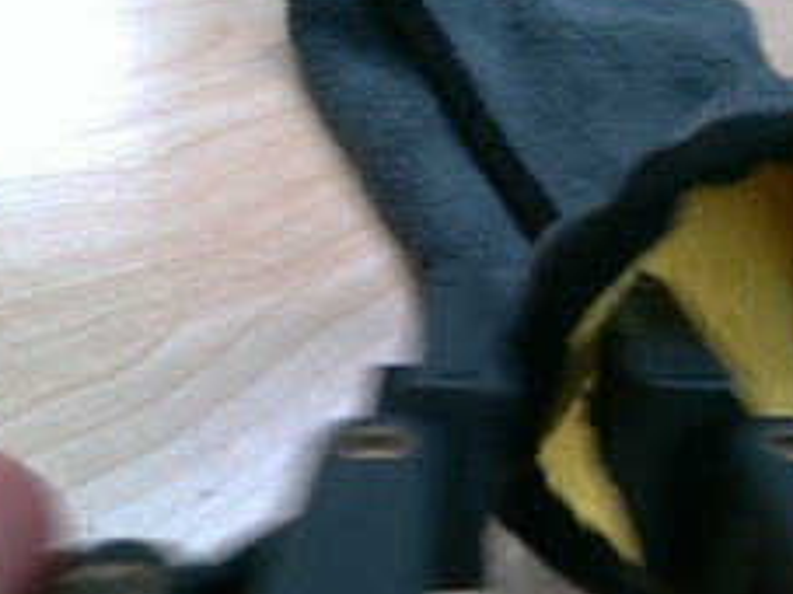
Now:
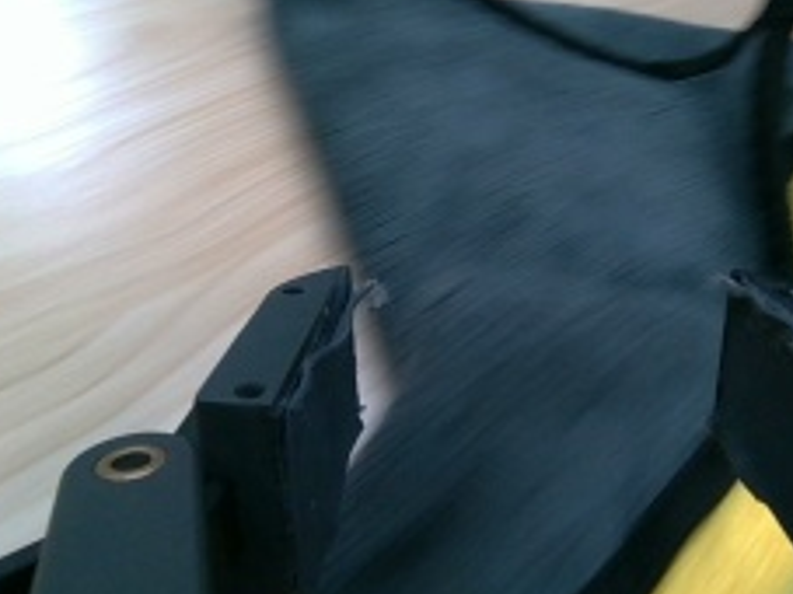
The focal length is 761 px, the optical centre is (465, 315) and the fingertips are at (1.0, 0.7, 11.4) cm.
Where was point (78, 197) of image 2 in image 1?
[133, 198]
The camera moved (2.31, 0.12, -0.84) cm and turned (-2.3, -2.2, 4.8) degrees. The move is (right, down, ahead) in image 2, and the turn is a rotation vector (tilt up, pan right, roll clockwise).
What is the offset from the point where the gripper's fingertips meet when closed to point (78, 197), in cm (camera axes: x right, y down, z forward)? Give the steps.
In image 1: (133, 198)
Lens distortion: small
Corrected for the turn = (133, 198) rotated by (2.3, 2.2, -4.8) degrees = (156, 195)
Disparity in x = 156 − 78 = 78 px
Pixels from centre = 156 − 465 = -309 px
Depth = (focal length × move right − pixels from centre × move ahead) / disparity = (761 × 2.31 − (-309) × (-0.84)) / 78 = (1757.91 − 259.56) / 78 = 1498.35 / 78 = 19.2 cm
Right of the camera = (x − centre x) × depth / focal length = (78 − 465) × 19.2 / 761 = -9.8 cm
Down from the camera = (y − centre y) × depth / focal length = (197 − 315) × 19.2 / 761 = -3.0 cm
From the fingertips = (right, down, depth) − fingertips = (-9.8, -3.0, 19.2) − (1.0, 0.7, 11.4) = (-10.8, -3.7, 7.8) cm
If I closed now, would that point be between the fingertips? no
